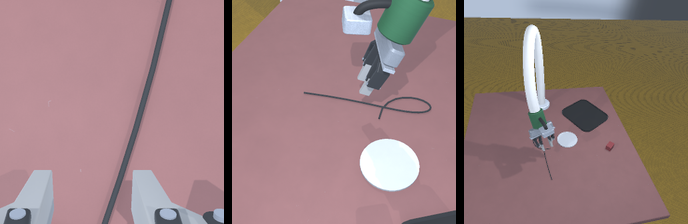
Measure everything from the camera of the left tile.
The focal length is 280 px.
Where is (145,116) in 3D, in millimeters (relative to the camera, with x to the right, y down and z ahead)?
(20, 3, 174)

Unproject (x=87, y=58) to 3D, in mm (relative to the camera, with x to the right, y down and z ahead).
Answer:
(-16, -34, 179)

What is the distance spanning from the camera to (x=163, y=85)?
176 mm

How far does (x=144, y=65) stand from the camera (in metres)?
0.178

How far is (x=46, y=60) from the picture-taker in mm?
180

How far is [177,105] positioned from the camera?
174 millimetres

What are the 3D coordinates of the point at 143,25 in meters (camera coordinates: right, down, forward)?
(0.020, -0.055, 0.182)

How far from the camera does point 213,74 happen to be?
17.7cm

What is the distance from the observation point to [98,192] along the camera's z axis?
6.60 inches

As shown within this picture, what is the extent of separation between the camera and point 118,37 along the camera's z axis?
181 millimetres

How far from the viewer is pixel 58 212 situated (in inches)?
6.55

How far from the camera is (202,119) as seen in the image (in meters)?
0.173
